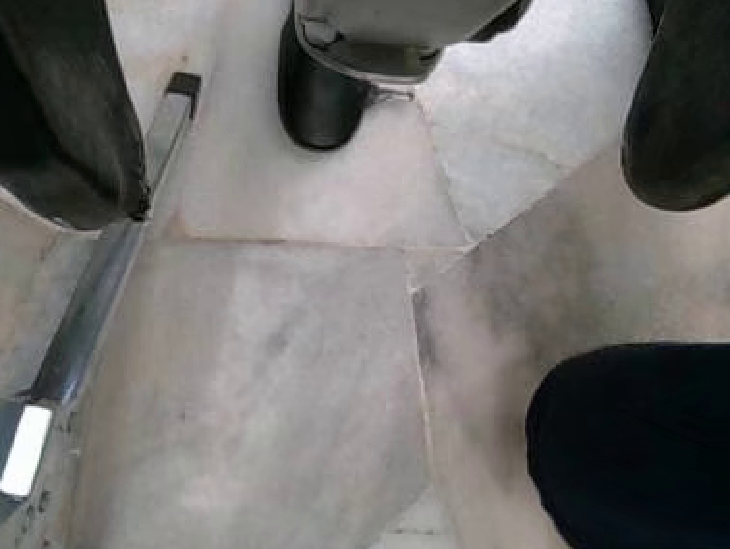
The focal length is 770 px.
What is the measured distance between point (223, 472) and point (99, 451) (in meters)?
0.099

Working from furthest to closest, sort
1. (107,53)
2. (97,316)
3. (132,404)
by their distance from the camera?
1. (132,404)
2. (97,316)
3. (107,53)

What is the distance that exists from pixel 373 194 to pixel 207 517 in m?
0.292

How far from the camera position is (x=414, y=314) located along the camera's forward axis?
63.2 cm

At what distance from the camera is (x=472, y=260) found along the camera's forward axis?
2.084 ft

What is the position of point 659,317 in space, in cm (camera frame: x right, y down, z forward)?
(24.9, 3.7, 65.6)

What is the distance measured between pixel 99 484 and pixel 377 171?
0.333 meters

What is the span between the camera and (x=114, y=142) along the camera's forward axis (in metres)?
0.087

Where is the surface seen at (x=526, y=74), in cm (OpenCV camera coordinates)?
(13.2, -16.4, 63.4)

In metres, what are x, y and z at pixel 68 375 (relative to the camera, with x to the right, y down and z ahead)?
(-0.137, 0.047, 0.352)

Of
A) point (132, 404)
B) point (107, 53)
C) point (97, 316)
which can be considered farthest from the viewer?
point (132, 404)

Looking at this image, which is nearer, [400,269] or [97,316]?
[97,316]

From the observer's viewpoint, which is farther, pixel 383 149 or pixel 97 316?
pixel 383 149

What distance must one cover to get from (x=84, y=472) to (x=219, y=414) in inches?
4.51

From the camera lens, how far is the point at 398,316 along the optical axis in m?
0.630

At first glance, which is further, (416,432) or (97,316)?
(416,432)

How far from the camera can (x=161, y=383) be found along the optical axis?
1.989ft

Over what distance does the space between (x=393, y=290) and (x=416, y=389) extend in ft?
0.274

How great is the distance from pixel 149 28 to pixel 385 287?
0.274m

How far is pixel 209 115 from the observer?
0.598m

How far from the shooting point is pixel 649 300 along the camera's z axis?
65.5cm

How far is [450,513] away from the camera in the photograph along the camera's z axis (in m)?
0.641

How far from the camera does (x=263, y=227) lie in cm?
61.1
